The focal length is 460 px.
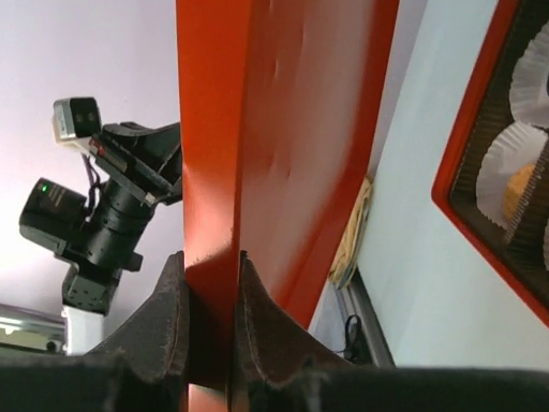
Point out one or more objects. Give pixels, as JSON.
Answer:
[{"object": "orange lid", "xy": [265, 103]}]

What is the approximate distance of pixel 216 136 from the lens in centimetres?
9.3

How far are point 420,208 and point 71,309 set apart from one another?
449 mm

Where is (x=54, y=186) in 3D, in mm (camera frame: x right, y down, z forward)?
(-227, -21, 453)

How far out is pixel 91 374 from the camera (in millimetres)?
32

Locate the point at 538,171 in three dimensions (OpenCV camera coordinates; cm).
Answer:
(17.2, -2.3, 32.4)

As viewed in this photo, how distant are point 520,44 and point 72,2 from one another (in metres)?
0.676

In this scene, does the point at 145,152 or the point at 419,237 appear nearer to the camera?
the point at 145,152

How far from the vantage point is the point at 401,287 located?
619 millimetres

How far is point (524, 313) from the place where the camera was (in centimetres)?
37.7

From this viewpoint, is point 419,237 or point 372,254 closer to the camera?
point 419,237

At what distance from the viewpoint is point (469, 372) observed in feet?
0.116

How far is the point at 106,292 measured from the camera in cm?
50.4

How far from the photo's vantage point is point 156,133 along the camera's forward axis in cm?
43.5

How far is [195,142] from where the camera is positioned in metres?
0.095

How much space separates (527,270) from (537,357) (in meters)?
0.078

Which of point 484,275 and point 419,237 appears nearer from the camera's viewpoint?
point 484,275

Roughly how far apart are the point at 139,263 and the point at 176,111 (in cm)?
39.5
